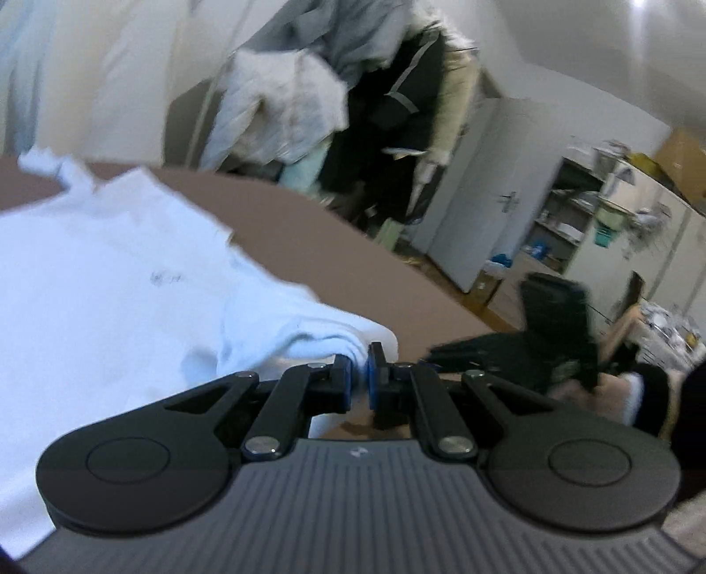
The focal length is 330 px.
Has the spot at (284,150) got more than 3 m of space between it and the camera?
No.

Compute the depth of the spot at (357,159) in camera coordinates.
1.57 m.

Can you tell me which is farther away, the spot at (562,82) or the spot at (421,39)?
The spot at (562,82).

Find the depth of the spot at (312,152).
1.33 m.

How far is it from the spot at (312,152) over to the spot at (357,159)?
0.31 m.

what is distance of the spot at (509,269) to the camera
2.97 m.

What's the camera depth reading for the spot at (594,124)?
2.46 m.

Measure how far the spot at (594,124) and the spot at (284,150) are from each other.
3.20 m.

